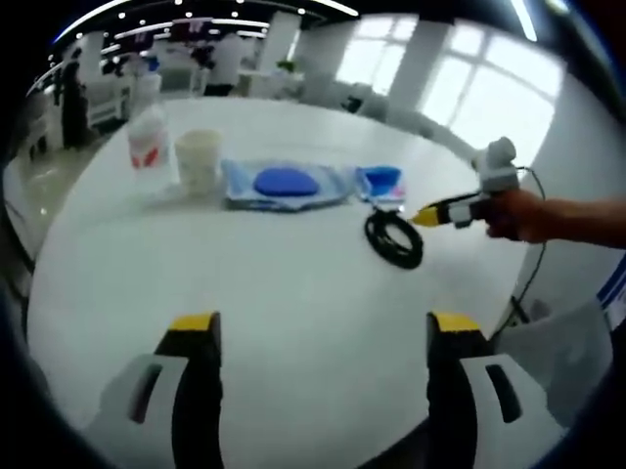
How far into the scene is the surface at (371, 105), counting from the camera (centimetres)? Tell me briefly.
The estimated depth of the surface at (371, 105) from the camera is 207.1 cm.
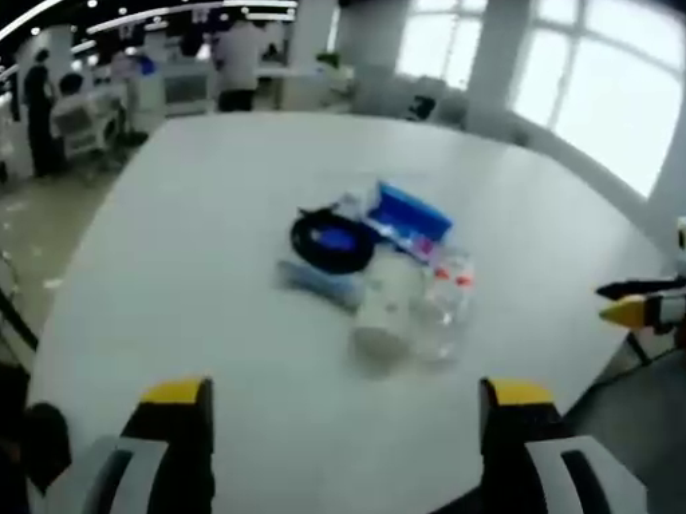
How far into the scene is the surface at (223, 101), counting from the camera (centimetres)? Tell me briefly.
The estimated depth of the surface at (223, 101) from the camera is 226.1 cm.
